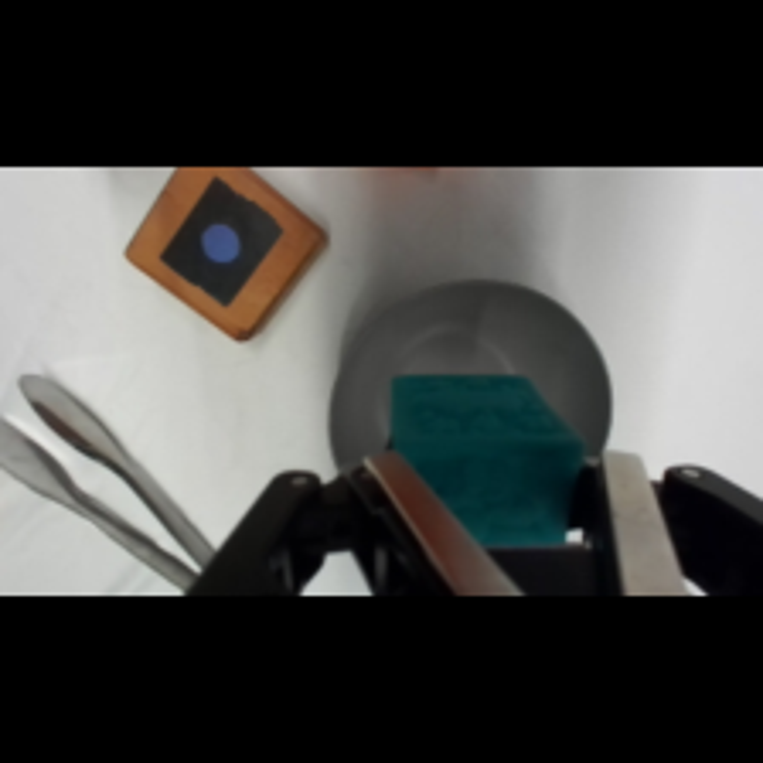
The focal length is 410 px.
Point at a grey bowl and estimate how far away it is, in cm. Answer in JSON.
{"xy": [427, 349], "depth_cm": 29.9}
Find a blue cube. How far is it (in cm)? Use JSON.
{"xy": [481, 458], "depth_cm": 11.9}
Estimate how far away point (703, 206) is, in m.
0.284
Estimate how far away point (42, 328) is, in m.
0.295
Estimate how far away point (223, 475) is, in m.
0.324
